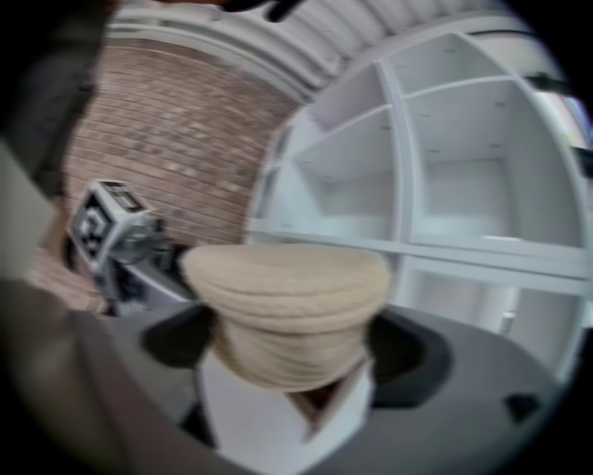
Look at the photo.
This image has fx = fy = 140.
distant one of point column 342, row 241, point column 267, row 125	Point column 267, row 125
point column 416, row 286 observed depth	0.143 metres
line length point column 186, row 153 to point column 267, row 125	0.592 metres
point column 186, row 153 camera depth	0.602 metres
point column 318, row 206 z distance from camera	0.611 metres
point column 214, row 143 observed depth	0.681 metres
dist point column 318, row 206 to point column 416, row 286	0.511 metres
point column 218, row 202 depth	0.745 metres
